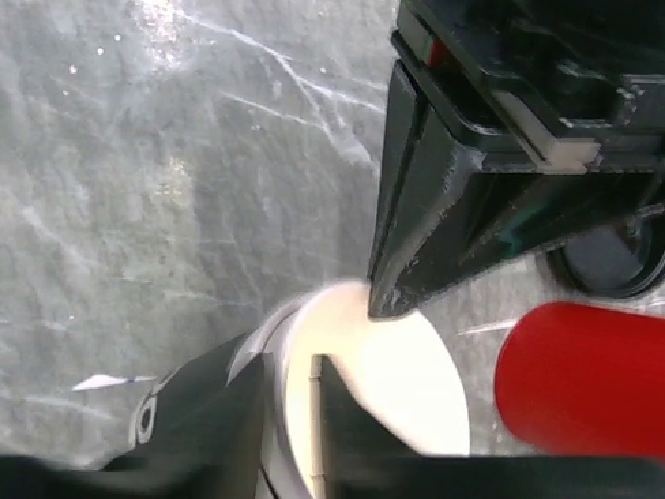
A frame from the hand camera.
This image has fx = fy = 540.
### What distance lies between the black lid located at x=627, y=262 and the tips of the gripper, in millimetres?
Approx. 312 millimetres.

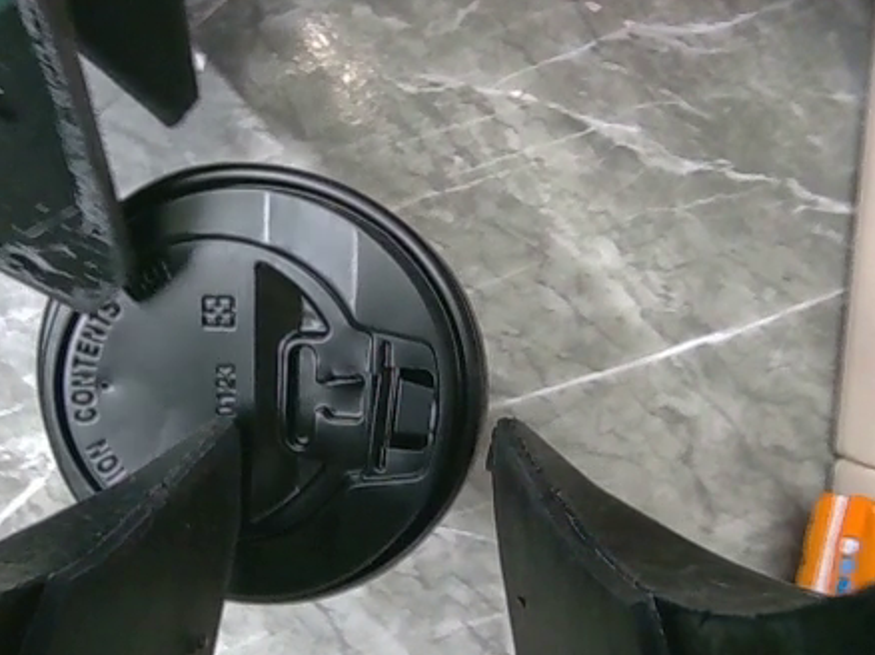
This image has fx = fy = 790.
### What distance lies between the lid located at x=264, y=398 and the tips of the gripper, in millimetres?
Approx. 20 millimetres.

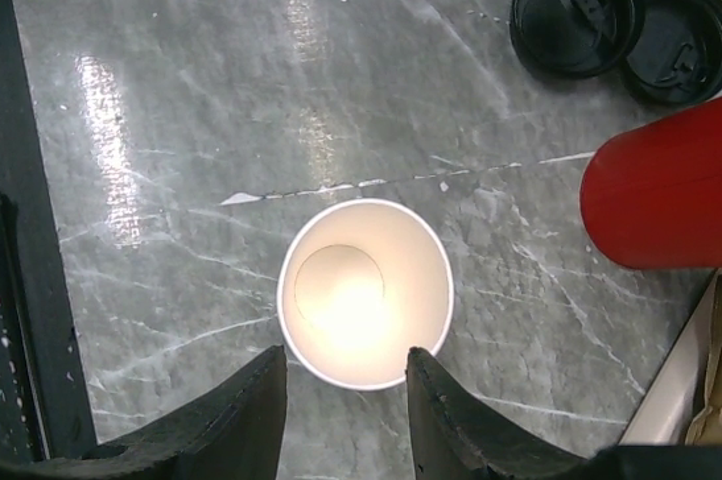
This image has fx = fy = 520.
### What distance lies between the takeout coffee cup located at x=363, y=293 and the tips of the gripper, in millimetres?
Approx. 204 millimetres.

